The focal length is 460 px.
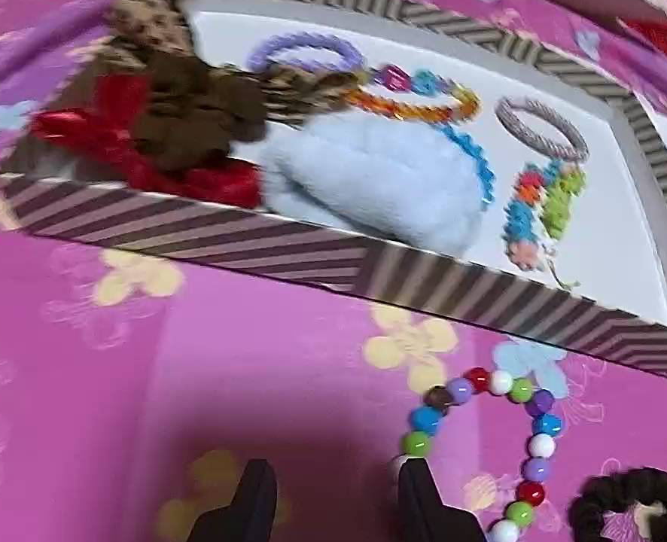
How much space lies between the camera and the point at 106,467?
0.412ft

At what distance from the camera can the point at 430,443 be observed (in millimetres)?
147

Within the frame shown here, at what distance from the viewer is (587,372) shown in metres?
0.175

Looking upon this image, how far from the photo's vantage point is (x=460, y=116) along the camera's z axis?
256 millimetres

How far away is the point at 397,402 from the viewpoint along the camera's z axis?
0.508 ft

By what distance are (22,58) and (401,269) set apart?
11.54 inches

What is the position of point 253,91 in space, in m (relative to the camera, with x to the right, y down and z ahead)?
(-0.038, -0.088, 0.210)

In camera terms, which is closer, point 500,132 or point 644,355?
point 644,355

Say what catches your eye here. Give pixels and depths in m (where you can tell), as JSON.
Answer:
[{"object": "pale blue fluffy scrunchie", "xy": [377, 179], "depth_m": 0.159}, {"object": "striped box", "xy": [414, 277], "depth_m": 0.156}, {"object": "black scrunchie", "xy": [620, 503], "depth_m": 0.134}, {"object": "multicolored bead bracelet", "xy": [519, 442]}]

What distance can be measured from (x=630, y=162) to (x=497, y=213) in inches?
6.02

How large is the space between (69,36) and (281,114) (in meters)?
0.191

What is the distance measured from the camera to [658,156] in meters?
0.248

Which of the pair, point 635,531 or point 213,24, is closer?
point 635,531

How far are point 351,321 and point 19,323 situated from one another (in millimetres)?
130

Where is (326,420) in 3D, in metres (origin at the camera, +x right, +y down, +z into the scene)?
(-0.002, 0.049, 0.147)

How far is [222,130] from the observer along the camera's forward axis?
7.12 inches

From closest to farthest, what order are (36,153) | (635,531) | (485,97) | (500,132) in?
(635,531) → (36,153) → (500,132) → (485,97)

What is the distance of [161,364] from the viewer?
0.491 ft
